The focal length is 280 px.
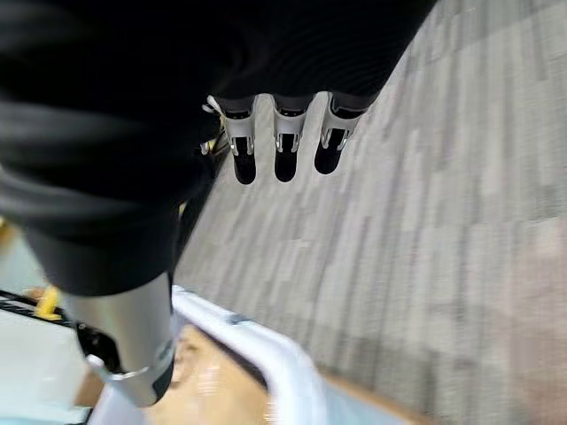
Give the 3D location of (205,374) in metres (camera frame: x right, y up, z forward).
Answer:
(-0.062, -0.142, 0.270)

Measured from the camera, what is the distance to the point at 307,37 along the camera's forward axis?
6.2cm

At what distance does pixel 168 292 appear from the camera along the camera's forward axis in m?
0.070

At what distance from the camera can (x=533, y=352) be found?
1.384ft

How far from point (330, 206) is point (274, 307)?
1.216ft

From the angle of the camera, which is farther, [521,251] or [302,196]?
[302,196]

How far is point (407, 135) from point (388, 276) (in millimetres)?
421

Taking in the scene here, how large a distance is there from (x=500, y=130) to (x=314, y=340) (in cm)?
64.8

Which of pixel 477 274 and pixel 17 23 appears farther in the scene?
pixel 477 274

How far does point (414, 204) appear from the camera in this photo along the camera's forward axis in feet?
2.247

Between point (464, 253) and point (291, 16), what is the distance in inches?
24.91

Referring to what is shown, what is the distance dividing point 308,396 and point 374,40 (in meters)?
0.175

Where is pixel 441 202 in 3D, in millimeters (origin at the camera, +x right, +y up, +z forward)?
(389, 54, 637)

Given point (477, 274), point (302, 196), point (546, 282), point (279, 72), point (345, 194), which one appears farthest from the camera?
point (302, 196)

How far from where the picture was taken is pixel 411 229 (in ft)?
2.162

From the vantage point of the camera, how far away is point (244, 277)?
1.073 meters

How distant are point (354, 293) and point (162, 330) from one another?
67.9 centimetres

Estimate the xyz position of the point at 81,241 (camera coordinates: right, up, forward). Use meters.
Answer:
(-0.034, -0.003, 0.051)

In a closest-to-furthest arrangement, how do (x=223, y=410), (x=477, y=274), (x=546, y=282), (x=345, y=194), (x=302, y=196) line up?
(x=223, y=410) < (x=546, y=282) < (x=477, y=274) < (x=345, y=194) < (x=302, y=196)

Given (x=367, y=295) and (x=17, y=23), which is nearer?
(x=17, y=23)

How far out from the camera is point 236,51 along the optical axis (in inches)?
2.14

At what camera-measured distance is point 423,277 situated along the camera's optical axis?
588mm

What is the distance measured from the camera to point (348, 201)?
85.1cm
